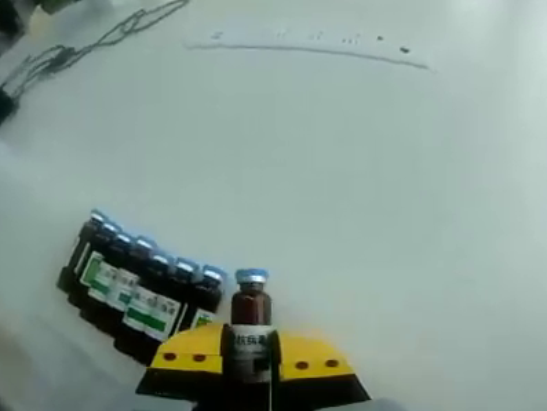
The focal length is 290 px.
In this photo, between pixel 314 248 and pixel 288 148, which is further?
pixel 288 148

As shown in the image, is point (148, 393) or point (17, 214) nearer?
point (148, 393)

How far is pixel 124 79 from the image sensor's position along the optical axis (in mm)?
321

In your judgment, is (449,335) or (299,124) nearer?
(449,335)

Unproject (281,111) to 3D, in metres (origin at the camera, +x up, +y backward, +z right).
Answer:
(0.079, -0.236, 0.007)

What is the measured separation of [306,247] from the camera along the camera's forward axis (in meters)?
0.174

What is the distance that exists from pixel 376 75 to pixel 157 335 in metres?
0.272

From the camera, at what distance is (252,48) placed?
0.298 m

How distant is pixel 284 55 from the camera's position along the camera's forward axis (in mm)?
280

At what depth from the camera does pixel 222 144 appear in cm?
22.8

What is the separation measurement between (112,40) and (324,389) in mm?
577

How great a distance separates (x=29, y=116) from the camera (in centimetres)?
34.8

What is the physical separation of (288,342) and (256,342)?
0.014m

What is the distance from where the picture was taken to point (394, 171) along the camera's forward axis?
0.620 ft

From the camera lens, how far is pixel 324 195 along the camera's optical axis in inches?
7.47

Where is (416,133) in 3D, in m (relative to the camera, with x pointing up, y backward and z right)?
(0.054, -0.201, 0.111)

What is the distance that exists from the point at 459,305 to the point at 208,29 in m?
0.416

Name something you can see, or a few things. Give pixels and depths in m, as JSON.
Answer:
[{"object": "medicine bottle", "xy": [251, 335], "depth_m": 0.105}, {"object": "table", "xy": [423, 193], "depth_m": 0.177}]
